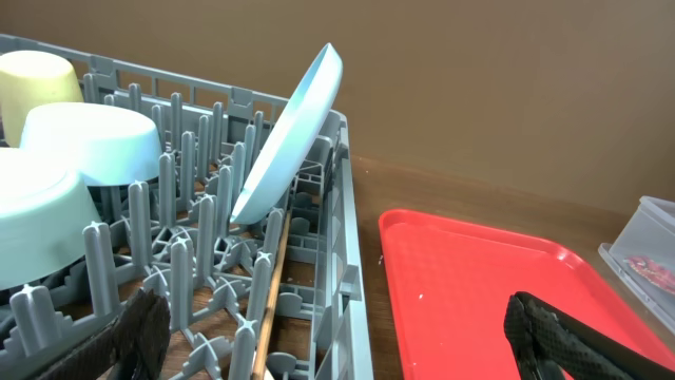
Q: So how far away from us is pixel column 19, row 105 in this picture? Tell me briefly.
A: Around 31.7 centimeters.
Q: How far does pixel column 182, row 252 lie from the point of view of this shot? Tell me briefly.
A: I'd estimate 20.8 centimeters.
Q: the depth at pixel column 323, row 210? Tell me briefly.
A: Its depth is about 40.0 centimeters.
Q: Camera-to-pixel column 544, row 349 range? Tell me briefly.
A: Estimated at 7.9 centimeters.
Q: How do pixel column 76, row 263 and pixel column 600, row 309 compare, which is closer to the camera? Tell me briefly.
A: Pixel column 76, row 263, I think.
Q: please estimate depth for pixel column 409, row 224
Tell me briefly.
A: Roughly 46.1 centimeters.
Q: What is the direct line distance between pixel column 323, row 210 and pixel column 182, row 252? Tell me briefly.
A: Looks like 20.8 centimeters.
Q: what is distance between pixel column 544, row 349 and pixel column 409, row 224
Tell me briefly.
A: Approximately 38.6 centimeters.
